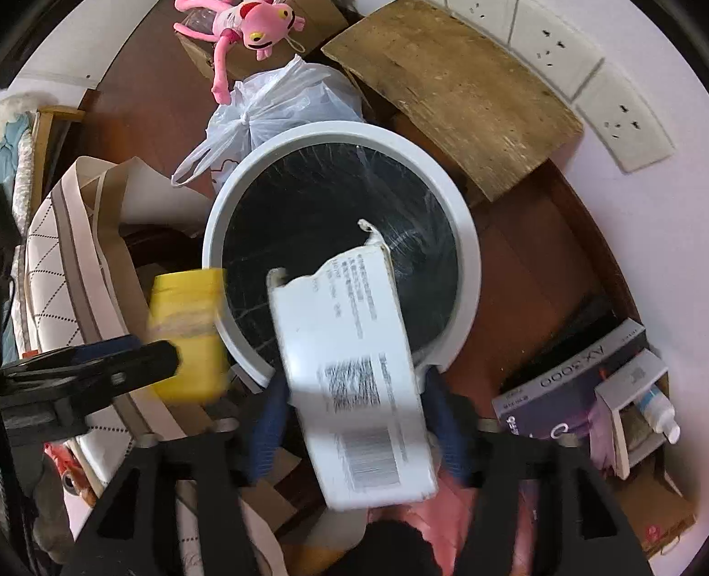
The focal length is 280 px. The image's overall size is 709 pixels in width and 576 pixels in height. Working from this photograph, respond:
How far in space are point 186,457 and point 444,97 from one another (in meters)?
0.32

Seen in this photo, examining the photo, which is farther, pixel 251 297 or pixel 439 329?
pixel 251 297

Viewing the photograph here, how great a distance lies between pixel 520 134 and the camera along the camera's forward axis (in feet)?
0.68

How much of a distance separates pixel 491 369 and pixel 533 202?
0.979 feet

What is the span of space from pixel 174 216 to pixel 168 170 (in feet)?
1.27

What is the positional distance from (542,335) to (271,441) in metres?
0.48

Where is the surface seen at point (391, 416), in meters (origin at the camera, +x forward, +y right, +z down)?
(0.091, 0.013, 0.045)

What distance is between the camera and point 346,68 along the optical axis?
0.25m

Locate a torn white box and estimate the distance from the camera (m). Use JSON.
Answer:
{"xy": [354, 372], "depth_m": 0.096}

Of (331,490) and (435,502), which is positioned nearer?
(331,490)

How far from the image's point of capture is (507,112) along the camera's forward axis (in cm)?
20.7

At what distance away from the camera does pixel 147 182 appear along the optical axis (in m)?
0.34

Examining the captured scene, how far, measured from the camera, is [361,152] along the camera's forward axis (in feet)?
0.72

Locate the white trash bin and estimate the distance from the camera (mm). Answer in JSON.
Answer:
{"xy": [463, 244], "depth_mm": 182}

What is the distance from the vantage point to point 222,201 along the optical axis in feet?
0.78

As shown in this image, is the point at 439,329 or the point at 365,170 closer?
the point at 439,329

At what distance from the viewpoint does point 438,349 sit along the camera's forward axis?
201 mm

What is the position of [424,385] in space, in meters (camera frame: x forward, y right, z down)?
(0.096, 0.026, 0.035)

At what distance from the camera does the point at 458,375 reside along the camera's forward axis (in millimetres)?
457
